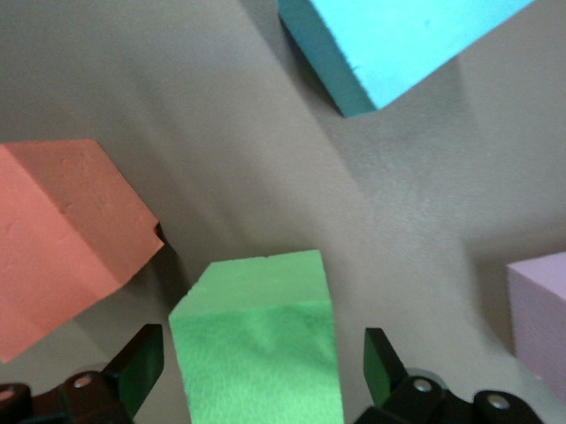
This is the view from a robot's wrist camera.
(1) A person facing the same way as the camera: which side of the pink block at (77, 229) is the green block at (252, 327) on for them, left or right?
Solution: right
(2) Would denying that the green block at (252, 327) is to the left of the pink block at (77, 229) be a mistake?
Solution: no
(3) If this image were a map with north pointing up, which of the green block at (252, 327) or the pink block at (77, 229) would lie further north?
Solution: the pink block
